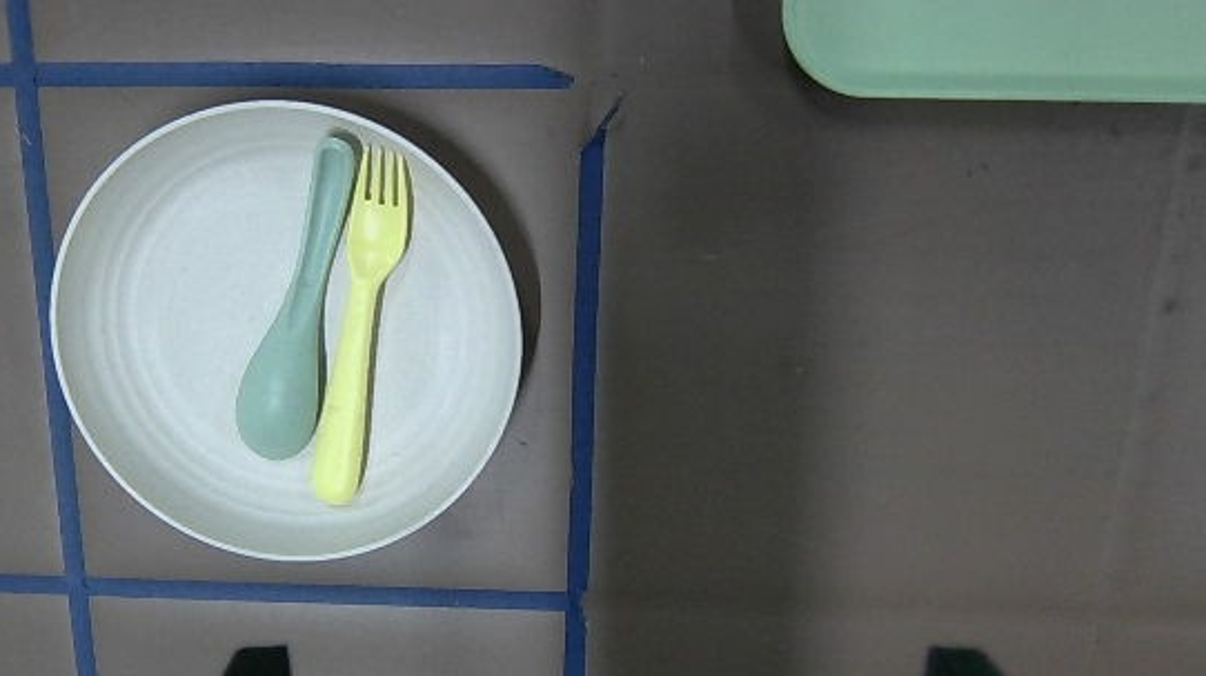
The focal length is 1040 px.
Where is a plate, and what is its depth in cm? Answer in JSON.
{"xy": [179, 247], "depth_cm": 46.1}
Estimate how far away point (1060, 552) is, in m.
0.478
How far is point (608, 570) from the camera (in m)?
0.494
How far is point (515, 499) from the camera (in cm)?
48.9
